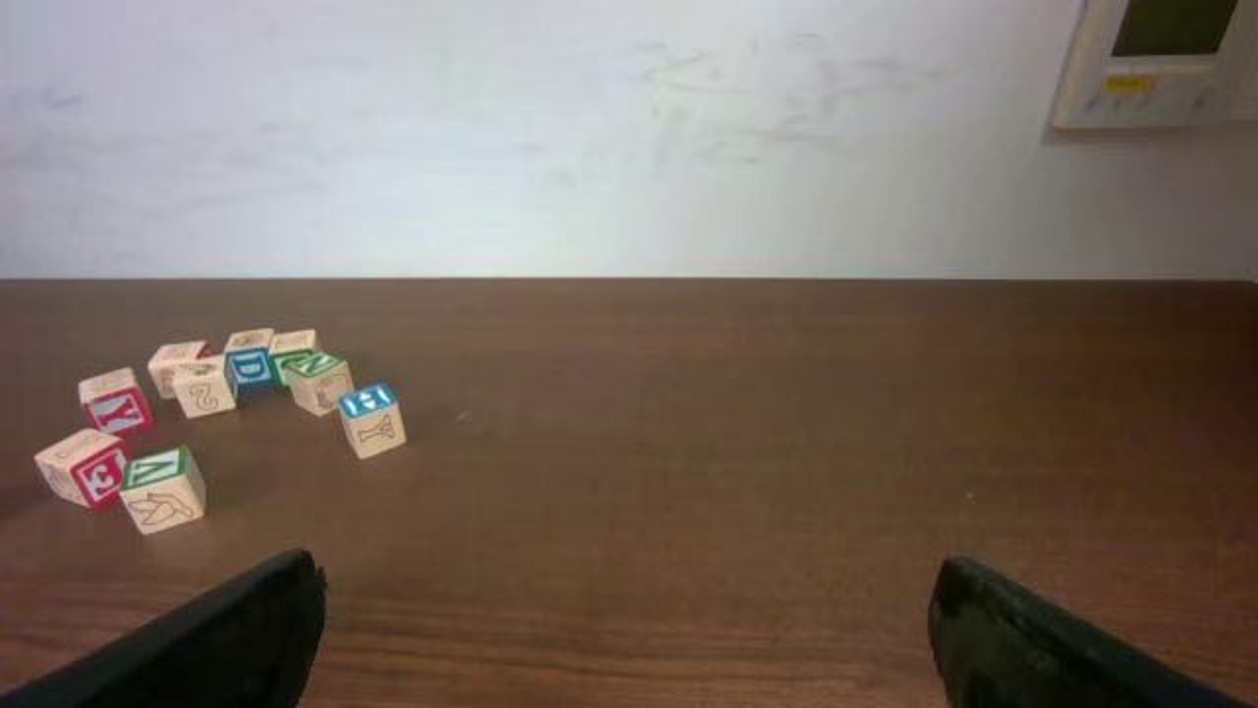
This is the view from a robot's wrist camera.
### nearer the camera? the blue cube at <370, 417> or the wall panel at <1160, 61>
blue cube

